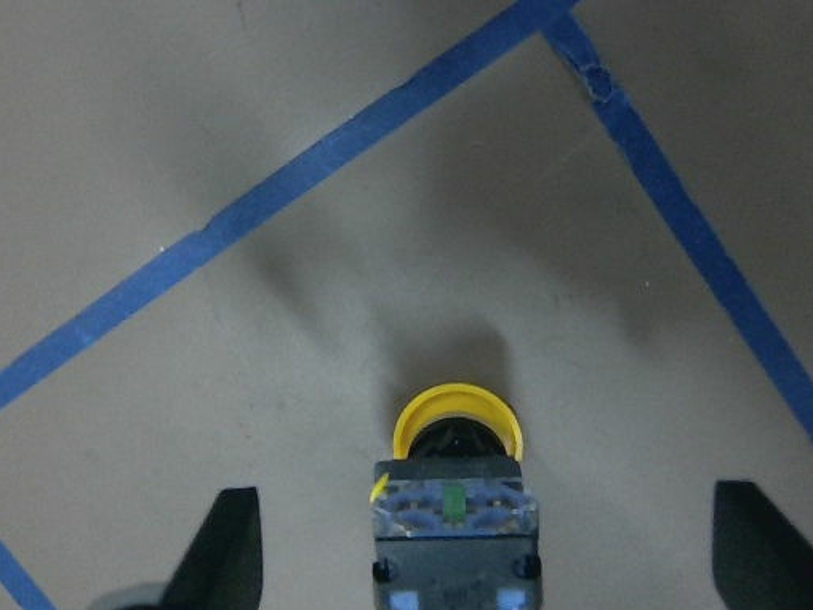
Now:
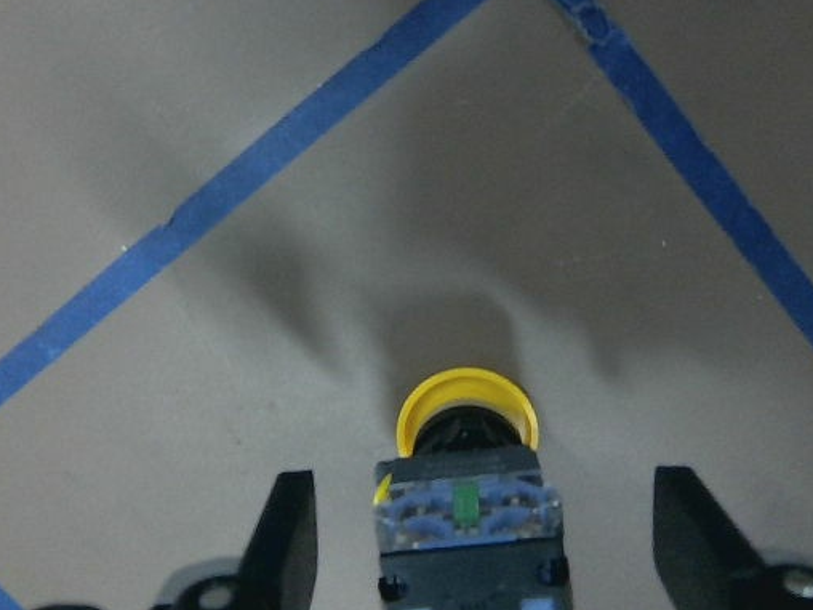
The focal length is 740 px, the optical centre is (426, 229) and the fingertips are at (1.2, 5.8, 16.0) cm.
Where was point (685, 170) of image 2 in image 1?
[671, 220]
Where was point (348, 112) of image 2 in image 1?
[374, 143]
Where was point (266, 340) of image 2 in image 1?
[282, 344]
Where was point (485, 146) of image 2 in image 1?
[494, 189]
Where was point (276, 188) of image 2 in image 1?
[303, 205]
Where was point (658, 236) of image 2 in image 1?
[642, 277]
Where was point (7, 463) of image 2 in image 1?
[33, 441]
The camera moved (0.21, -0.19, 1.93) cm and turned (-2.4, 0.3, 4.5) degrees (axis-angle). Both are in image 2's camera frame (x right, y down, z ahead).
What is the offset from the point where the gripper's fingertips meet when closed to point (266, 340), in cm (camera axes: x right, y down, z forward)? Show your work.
Match in image 1: (282, 344)
Lens distortion: small
Without the rotation = (282, 344) rotated by (2.4, -0.3, -4.5) degrees = (287, 324)
Disparity in x = 287 - 266 = 21 px
Pixels from centre = 287 - 426 = -139 px
Depth = (focal length · move right - pixels from centre · move ahead) / disparity = (740 · 0.21 - (-139) · 1.93) / 21 = (155.4 - (-268.27)) / 21 = 423.67 / 21 = 20.2 cm
Right of the camera = (x - centre x) · depth / focal length = (266 - 426) · 20.2 / 740 = -4.4 cm
Down from the camera = (y - centre y) · depth / focal length = (340 - 229) · 20.2 / 740 = 3.0 cm
From the fingertips = (right, down, depth) - fingertips = (-4.4, 3.0, 20.2) - (1.2, 5.8, 16.0) = (-5.6, -2.8, 4.2) cm
Is that point where the fingertips would close? no
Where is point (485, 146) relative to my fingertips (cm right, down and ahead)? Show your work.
Match in image 1: (494, 189)
Lens distortion: small
Without the rotation = (494, 189) rotated by (2.4, -0.3, -4.5) degrees = (486, 153)
Disparity in y = 153 - 146 = 7 px, too small to triangulate
Estimated depth ≈ 18.6 cm
Right of the camera = (x - centre x) · depth / focal length = (485 - 426) · 18.6 / 740 = 1.5 cm
Down from the camera = (y - centre y) · depth / focal length = (146 - 229) · 18.6 / 740 = -2.1 cm
From the fingertips = (right, down, depth) - fingertips = (1.5, -2.1, 18.6) - (1.2, 5.8, 16.0) = (0.3, -7.9, 2.6) cm
Is that point where the fingertips would close? no
